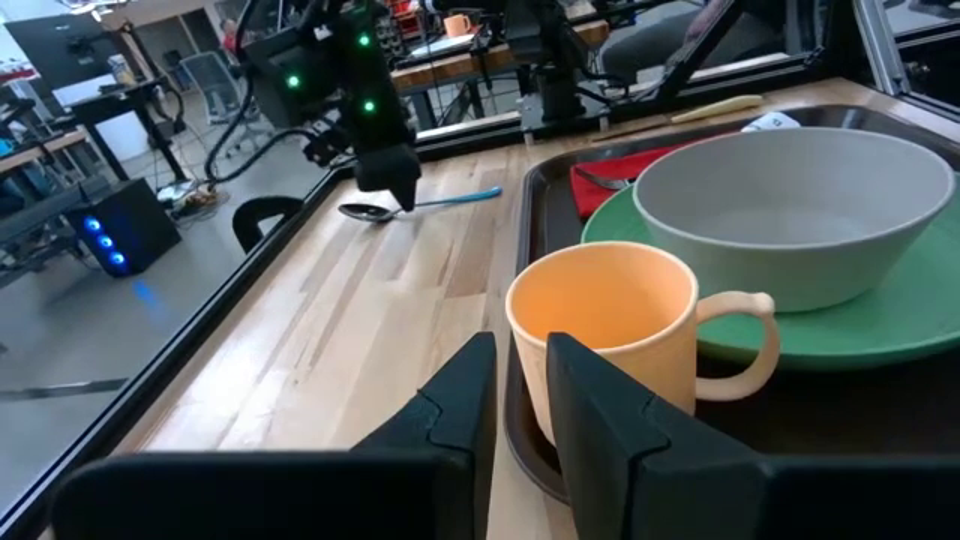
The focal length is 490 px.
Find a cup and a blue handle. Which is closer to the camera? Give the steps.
Cup: at (608, 291), depth ~ 25.5 cm
Blue handle: at (482, 195), depth ~ 57.7 cm
Compare the depths: 25.5 < 57.7
Answer: cup
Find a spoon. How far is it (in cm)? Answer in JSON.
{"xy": [368, 212], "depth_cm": 58.8}
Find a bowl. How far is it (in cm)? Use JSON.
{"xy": [791, 210], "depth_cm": 36.0}
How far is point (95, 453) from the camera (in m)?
0.333
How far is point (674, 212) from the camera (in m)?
0.363
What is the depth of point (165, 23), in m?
4.281
